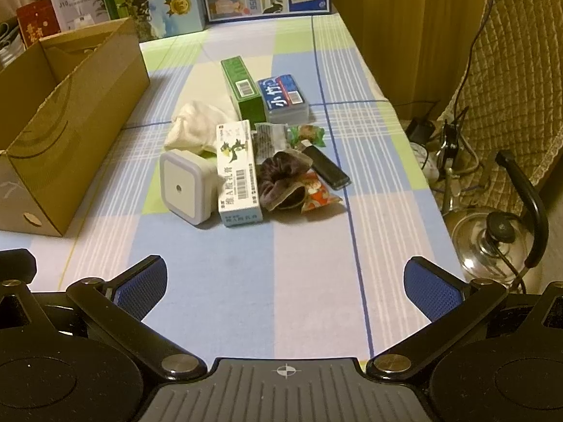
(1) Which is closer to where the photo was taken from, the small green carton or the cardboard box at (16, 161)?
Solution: The cardboard box.
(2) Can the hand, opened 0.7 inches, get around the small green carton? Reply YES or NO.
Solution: NO.
